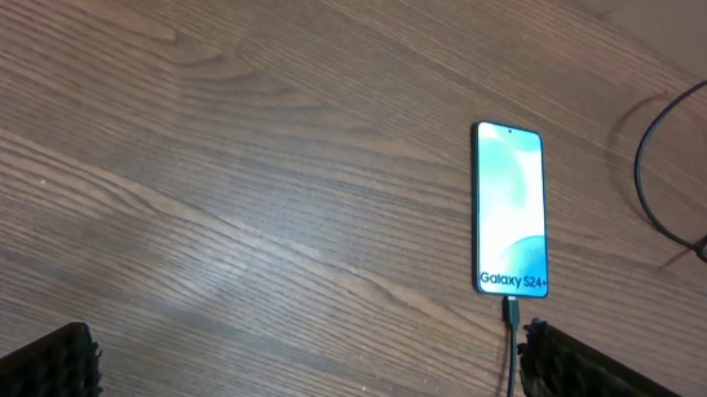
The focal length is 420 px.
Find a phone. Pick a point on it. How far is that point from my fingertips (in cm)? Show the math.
Where the fingertips would meet: pixel (293, 348), depth: about 9.5 cm
Phone: pixel (508, 153), depth: about 39.0 cm
Forward = object depth - fingertip depth = 39.0 - 9.5 = 29.5 cm
Right of the fingertips: about 19.7 cm
Down from the fingertips: about -7.7 cm
Straight-line distance = sqrt(forward^2 + right^2 + down^2) = sqrt(29.5^2 + 19.7^2 + (-7.7)^2) = 36.3 cm
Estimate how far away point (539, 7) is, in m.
0.453
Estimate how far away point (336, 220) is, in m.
0.337
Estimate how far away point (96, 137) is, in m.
0.295
